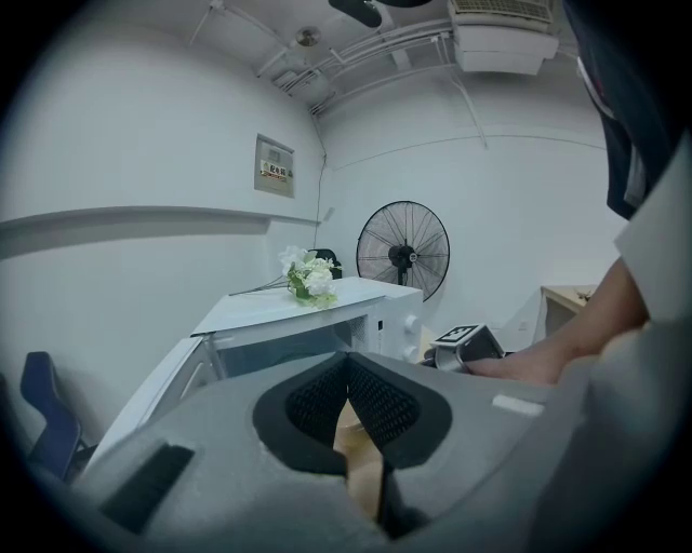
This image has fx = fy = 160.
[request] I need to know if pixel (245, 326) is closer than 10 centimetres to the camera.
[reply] No.
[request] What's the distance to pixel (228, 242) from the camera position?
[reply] About 115.5 centimetres.
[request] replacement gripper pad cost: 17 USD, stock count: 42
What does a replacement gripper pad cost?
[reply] A replacement gripper pad costs 17 USD.
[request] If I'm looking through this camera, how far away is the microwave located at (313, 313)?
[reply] About 27.9 centimetres.
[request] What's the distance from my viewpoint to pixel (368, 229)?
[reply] About 125.6 centimetres.
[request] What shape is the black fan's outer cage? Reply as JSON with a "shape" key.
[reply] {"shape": "round"}
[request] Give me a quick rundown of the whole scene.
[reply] A wide fisheye view of a white-walled room, with a grey gripper with black textured pads in the foreground. A white microwave sits just beyond it with white flowers on top, and a big black fan is by the far wall. A person's arm reaches in from the right, and there's a blue chair at the left.
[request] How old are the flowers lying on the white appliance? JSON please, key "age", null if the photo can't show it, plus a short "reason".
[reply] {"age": null, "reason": "can't tell the age from a photo"}
